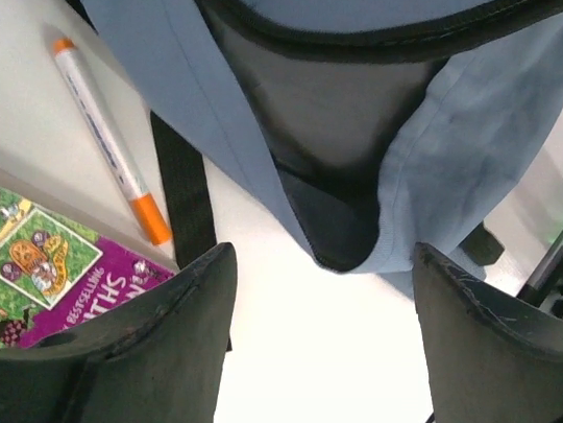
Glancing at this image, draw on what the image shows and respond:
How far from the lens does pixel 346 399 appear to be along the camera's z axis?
33.5 cm

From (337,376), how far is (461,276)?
24.8 cm

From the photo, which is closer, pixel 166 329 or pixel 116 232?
pixel 166 329

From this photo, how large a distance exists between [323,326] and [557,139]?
276mm

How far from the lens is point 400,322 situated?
34.6 centimetres

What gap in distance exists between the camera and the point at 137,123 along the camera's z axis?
271 millimetres

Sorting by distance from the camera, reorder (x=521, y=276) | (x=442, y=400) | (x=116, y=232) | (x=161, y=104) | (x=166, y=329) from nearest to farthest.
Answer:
(x=166, y=329) < (x=442, y=400) < (x=161, y=104) < (x=116, y=232) < (x=521, y=276)

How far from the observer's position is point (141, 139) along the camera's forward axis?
273 mm

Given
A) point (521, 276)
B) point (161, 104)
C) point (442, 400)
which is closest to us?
point (442, 400)

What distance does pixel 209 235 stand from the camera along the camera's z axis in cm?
29.0

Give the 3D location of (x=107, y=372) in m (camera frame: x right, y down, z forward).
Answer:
(-0.024, 0.023, 0.066)

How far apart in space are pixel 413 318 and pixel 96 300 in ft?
0.752

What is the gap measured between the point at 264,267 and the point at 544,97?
25.2 centimetres

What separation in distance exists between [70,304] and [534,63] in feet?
1.157

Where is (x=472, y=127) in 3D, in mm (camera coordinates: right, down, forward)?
(144, -63, 321)

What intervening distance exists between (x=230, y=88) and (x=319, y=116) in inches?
3.32

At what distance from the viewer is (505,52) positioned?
31.2 centimetres

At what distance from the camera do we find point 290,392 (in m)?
0.320

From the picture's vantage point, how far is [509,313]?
3.24 inches

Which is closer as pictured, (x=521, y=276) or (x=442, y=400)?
(x=442, y=400)

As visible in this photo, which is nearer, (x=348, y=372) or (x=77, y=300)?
(x=77, y=300)

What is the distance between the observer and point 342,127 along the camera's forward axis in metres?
0.302

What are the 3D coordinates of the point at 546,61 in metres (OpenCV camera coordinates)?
(0.207, -0.117, 0.325)
